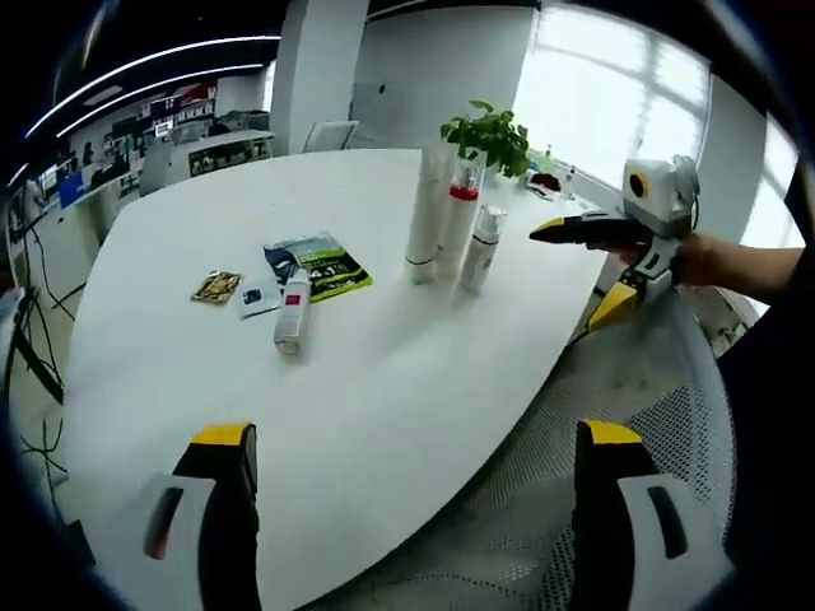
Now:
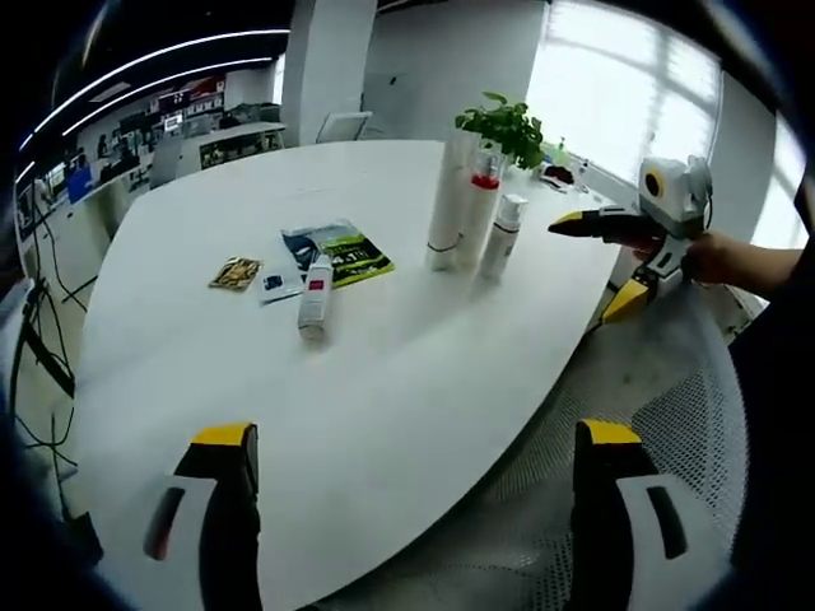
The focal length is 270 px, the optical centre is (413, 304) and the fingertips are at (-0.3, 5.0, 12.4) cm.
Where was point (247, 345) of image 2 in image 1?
[227, 359]
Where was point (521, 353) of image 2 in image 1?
[501, 364]
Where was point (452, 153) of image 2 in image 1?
[429, 166]
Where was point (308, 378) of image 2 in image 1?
[289, 391]
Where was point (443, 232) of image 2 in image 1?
[421, 245]
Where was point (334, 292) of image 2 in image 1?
[311, 307]
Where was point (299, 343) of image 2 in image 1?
[278, 357]
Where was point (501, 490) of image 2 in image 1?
[483, 500]
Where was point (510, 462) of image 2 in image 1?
[492, 472]
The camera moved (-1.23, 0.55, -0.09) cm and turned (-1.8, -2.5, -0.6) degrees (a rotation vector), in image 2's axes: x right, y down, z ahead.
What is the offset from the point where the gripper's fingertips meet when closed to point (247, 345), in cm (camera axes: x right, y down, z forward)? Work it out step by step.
Same point in image 1: (227, 359)
Lens distortion: too large to triangulate
Estimated depth ≈ 23.3 cm
Right of the camera ≈ -16.7 cm
Down from the camera ≈ 4.2 cm
From the fingertips = (right, down, depth) - fingertips = (-16.7, 4.2, 23.3) - (-0.3, 5.0, 12.4) = (-16.4, -0.8, 10.9) cm
Between the fingers? no
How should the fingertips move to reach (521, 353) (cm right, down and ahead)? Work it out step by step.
Same point in image 1: (501, 364)
Lens distortion: small
Without the rotation = (501, 364) rotated by (1.8, 2.5, 0.6) degrees = (513, 357)
Disparity in x = 513 - 521 = -8 px, too small to triangulate
Estimated depth ≈ 27.9 cm
Right of the camera ≈ 12.0 cm
Down from the camera ≈ 5.4 cm
From the fingertips = (right, down, depth) - fingertips = (12.0, 5.4, 27.9) - (-0.3, 5.0, 12.4) = (12.3, 0.4, 15.5) cm
Between the fingers? no
